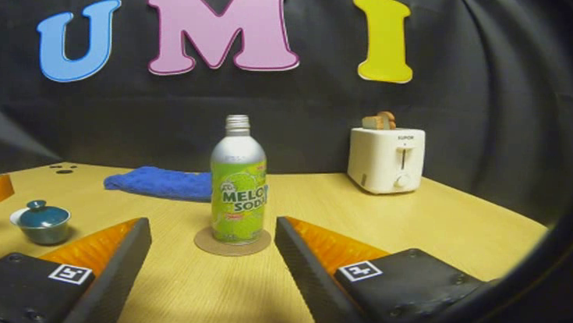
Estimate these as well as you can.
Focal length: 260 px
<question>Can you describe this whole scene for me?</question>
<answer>A gripper with two black and orange fingers faces a green and silver melon soda bottle standing on a round brown coaster on a light wooden table. Around it are a small teal and white pot, a folded blue cloth and a white toaster with bread sticking out. Behind the table is a black backdrop with big colorful letters on it.</answer>
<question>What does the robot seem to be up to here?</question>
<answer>It seems to be reaching to grip the drink bottle between its two fingers, or to have just let it go.</answer>
<question>The wooden table at (210, 304) to the round cork coaster at (233, 250), how far?</question>
<answer>About 108 mm</answer>
<question>Work out how far pixel (313, 29) is from the camera's viewpoint.</question>
<answer>About 537 mm</answer>
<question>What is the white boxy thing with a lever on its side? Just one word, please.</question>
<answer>Toaster</answer>
